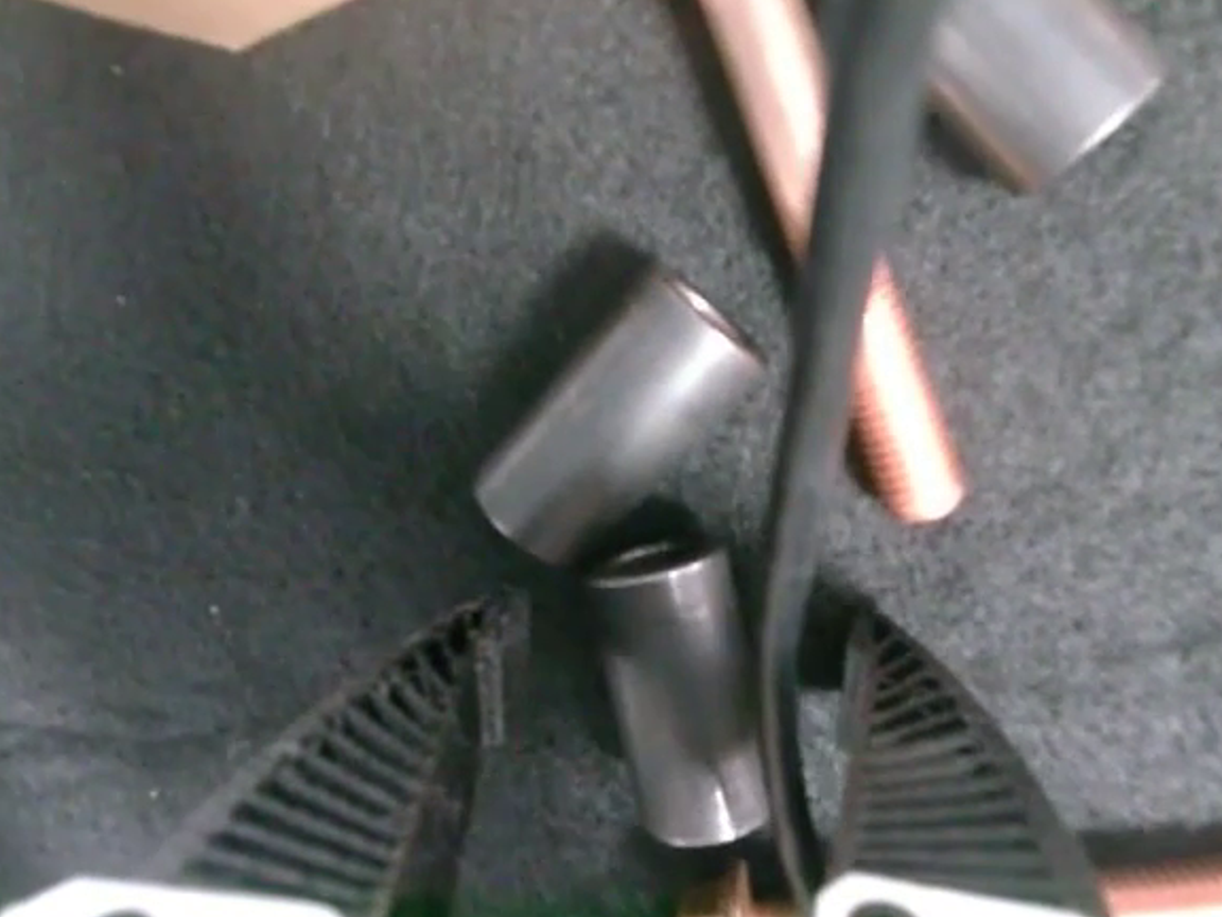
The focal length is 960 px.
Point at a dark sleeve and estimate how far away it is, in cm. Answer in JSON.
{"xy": [684, 710], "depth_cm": 12.4}
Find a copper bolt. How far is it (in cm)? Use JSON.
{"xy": [775, 105], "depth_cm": 11.8}
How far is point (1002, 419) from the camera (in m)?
0.122
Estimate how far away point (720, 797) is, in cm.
12.5
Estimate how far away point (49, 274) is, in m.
0.161
